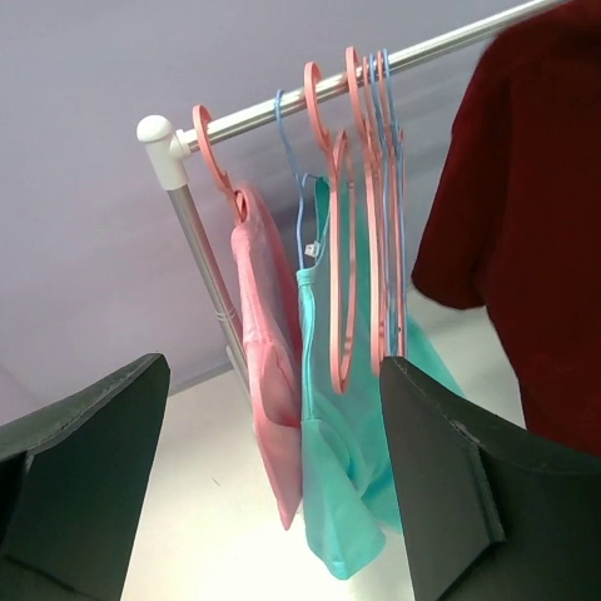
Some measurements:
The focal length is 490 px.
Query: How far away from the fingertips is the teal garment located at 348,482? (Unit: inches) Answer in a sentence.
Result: From the fingertips, the distance to the teal garment located at 348,482 comes to 12.1 inches.
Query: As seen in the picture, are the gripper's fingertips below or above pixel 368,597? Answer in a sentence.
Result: In the picture, the gripper's fingertips are above pixel 368,597.
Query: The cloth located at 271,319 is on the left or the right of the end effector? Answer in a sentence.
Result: To reach the cloth located at 271,319, the hand has to go left.
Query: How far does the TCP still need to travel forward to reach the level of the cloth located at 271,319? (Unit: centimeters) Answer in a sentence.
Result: The forward distance from the fingertips along the approach axis to the cloth located at 271,319 is 17.2 centimeters.
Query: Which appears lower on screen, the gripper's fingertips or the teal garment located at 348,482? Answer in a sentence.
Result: The teal garment located at 348,482 is lower in the shot.
